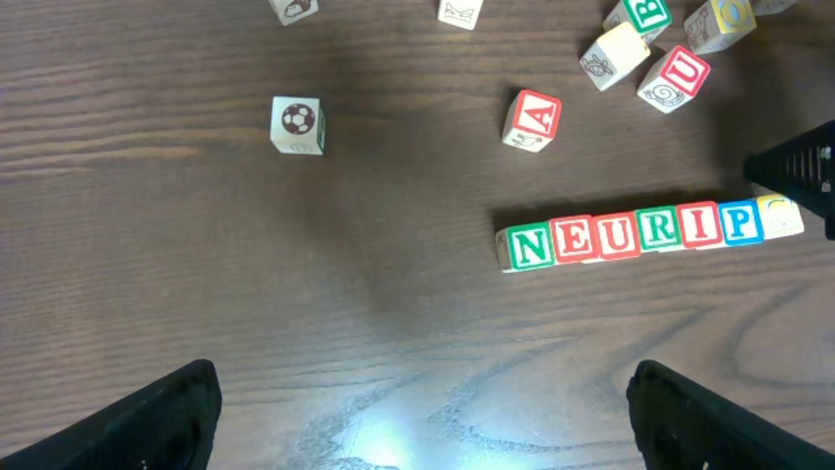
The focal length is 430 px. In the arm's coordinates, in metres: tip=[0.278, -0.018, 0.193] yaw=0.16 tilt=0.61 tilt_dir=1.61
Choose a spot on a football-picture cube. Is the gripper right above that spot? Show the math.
Football-picture cube: pixel (299, 124)
Going straight down, the gripper lands at: (396, 328)
Offset right in the picture ≈ -0.065 m
Offset up in the picture ≈ 0.130 m
Picture right, in the arm's axes = (cos(yaw), sin(yaw)) = (cos(0.16), sin(0.16)) = (0.987, 0.159)
Picture up, in the arm's axes = (-sin(yaw), cos(yaw)) = (-0.159, 0.987)
Move = offset right × picture right + offset up × picture up = -0.065 × (0.987, 0.159) + 0.130 × (-0.159, 0.987) = (-0.085, 0.118) m
Goal = tip + move = (0.278, -0.018) + (-0.085, 0.118) = (0.193, 0.100) m
Length of the move = √((-0.085)² + 0.118²) = 0.145 m
Lined up (within 0.02 m)? 0.145 ≥ 0.02, so no
